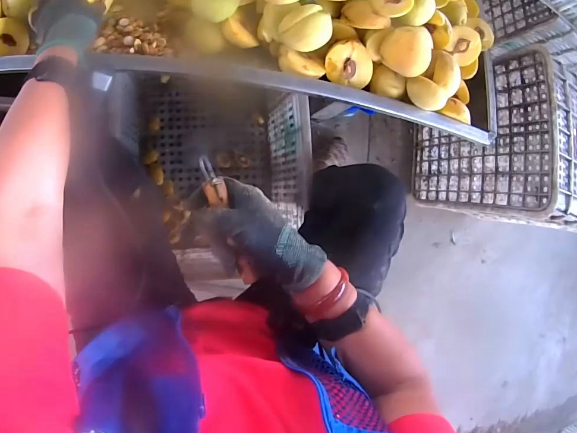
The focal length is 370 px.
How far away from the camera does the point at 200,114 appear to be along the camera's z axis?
0.87m

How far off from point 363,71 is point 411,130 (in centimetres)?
60.2

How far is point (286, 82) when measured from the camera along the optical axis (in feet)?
1.52

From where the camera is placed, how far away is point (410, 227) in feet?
3.60

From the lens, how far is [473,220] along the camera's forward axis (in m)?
1.11

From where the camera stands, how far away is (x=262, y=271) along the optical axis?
1.246 ft

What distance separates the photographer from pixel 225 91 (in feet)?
2.88

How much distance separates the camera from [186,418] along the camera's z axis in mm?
201

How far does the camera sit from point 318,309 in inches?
15.10

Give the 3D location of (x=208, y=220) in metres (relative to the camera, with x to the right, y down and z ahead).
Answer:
(-0.079, 0.004, 0.357)

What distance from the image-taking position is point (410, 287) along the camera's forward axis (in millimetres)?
1127

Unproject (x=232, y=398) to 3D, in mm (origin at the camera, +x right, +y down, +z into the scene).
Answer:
(-40, 146, 265)

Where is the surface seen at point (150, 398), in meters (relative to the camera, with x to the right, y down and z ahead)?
(-0.087, 0.121, 0.207)
